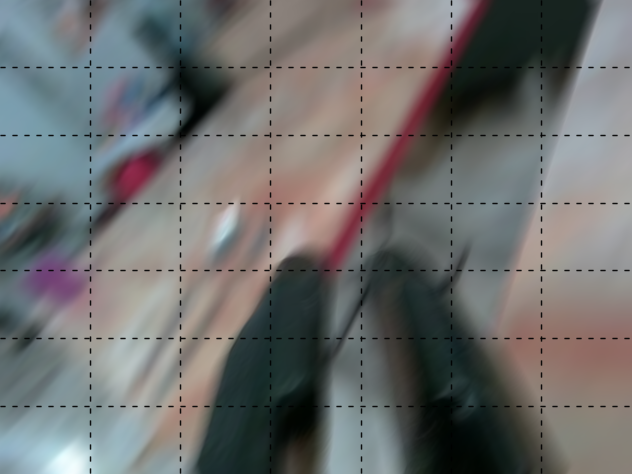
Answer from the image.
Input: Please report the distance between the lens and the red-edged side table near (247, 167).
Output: 58.9 centimeters
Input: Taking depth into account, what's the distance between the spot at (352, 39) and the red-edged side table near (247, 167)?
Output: 43.0 centimeters
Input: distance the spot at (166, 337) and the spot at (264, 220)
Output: 14.4 centimeters
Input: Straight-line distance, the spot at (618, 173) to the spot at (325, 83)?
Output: 56.8 centimeters
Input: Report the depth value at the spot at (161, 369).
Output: 31.8 centimeters
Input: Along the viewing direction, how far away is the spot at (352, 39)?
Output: 82.9 centimeters
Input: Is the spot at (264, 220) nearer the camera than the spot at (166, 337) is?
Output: no
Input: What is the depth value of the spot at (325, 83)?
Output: 69.1 centimeters
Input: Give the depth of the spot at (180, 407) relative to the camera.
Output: 27.1 centimeters
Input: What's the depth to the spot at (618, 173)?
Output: 19.2 centimeters
